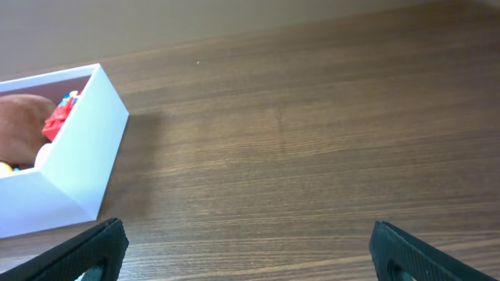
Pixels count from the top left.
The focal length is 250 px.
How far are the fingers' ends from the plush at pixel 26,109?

Approx. 35.4 cm.

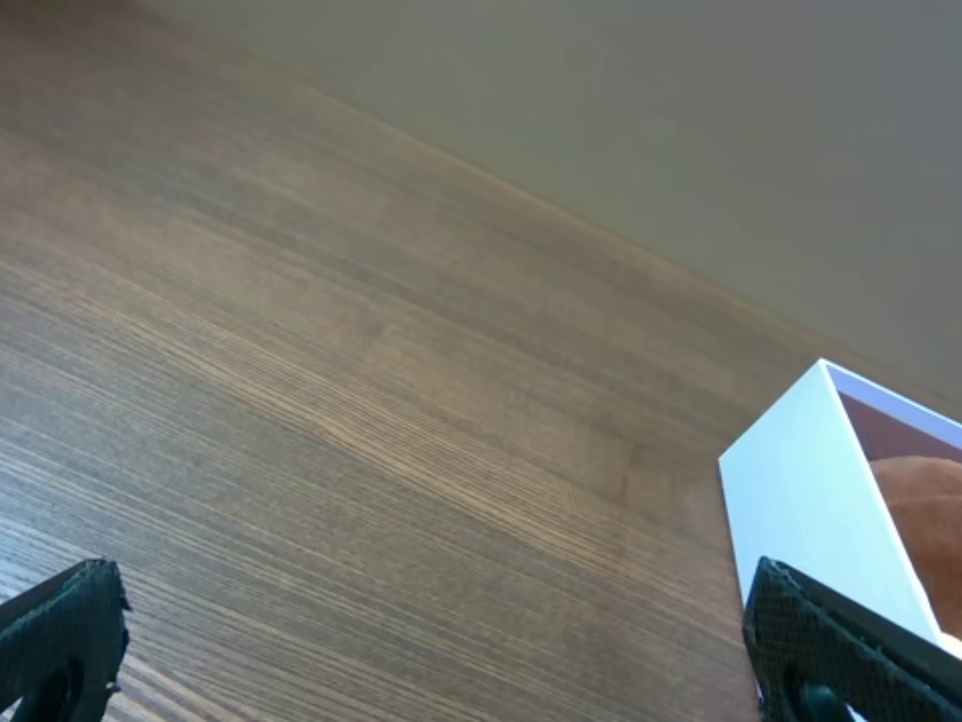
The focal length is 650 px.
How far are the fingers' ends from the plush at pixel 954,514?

Approx. 33.1 cm.

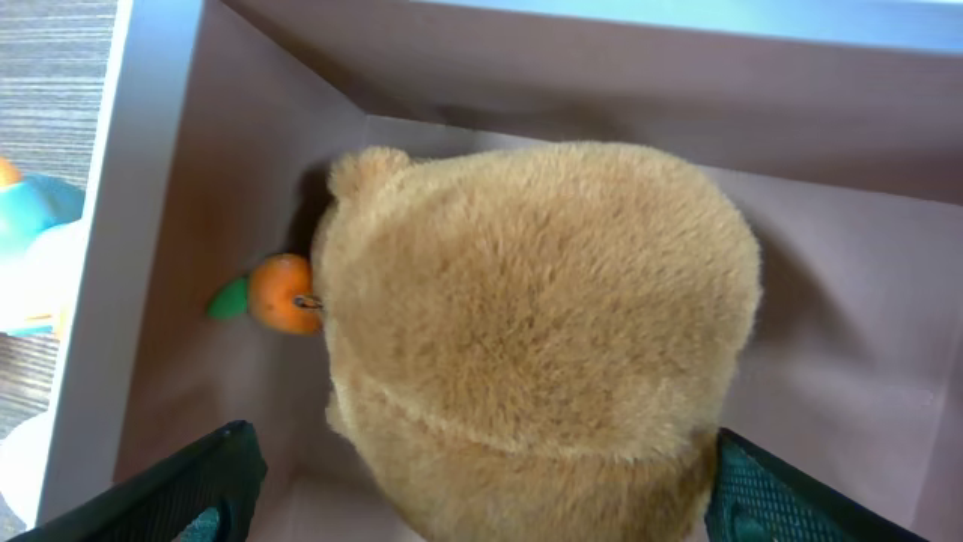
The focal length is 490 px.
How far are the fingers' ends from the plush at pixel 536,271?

Approx. 3.8 cm.

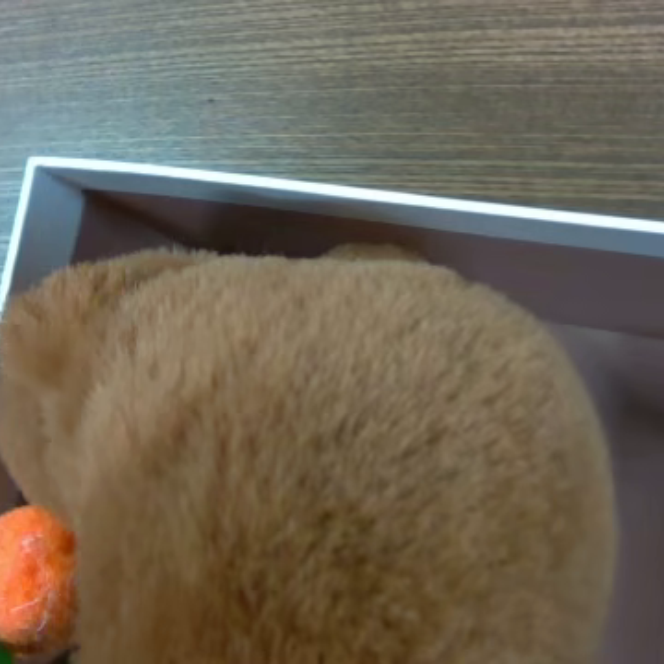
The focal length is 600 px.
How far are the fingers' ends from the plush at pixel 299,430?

Approx. 4.4 cm.

